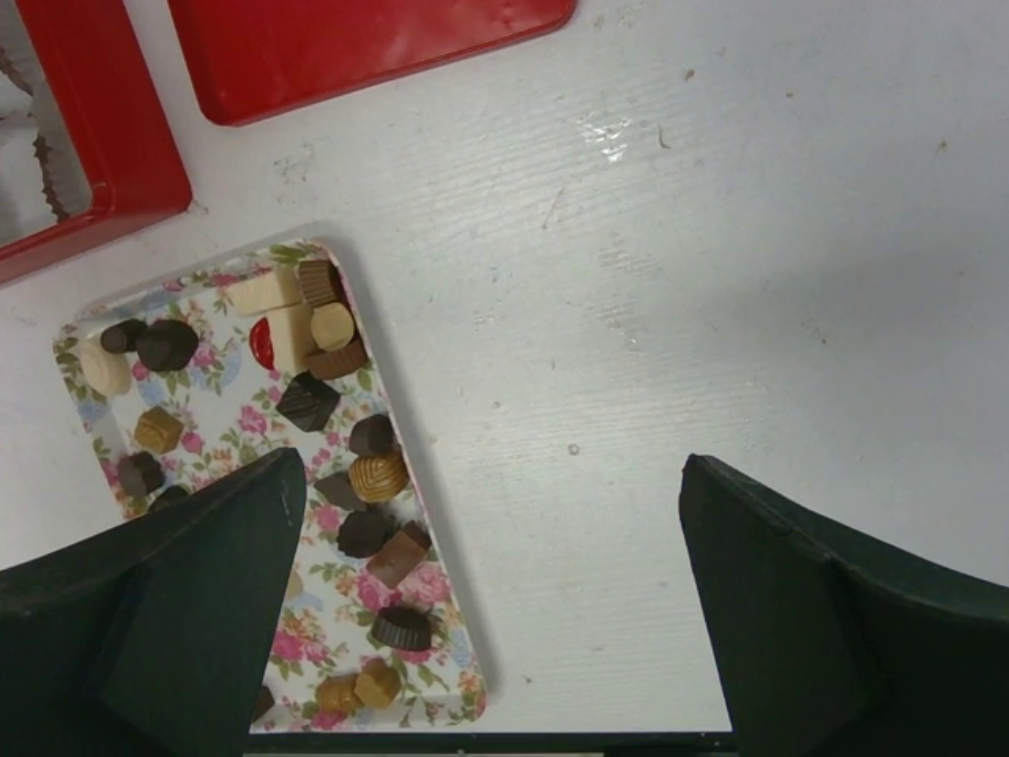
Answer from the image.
[request] Can the hand, opened 1.4 cm, get around the chocolate at column 167, row 343?
[reply] no
[request] I want to know how far the chocolate at column 167, row 343 is from the red lid at column 279, row 54.
[reply] As the crow flies, the chocolate at column 167, row 343 to the red lid at column 279, row 54 is 17 cm.
[request] Find the depth of the chocolate at column 167, row 343.
[reply] The chocolate at column 167, row 343 has a depth from the camera of 39 cm.
